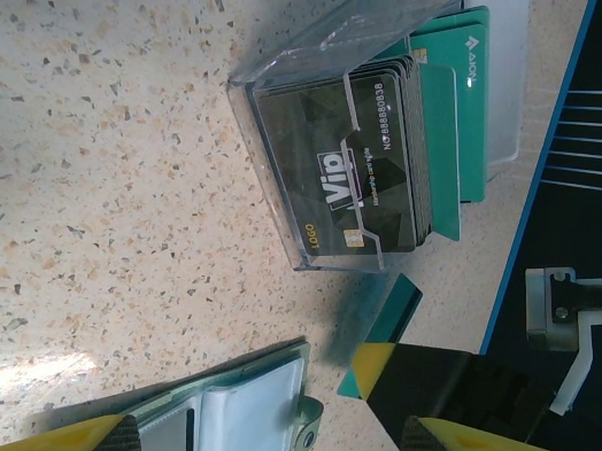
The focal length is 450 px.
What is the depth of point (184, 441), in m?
0.206
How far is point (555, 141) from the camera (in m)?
0.567
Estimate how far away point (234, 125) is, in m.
0.187
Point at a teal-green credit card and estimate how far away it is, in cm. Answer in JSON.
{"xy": [460, 48], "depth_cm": 18.4}
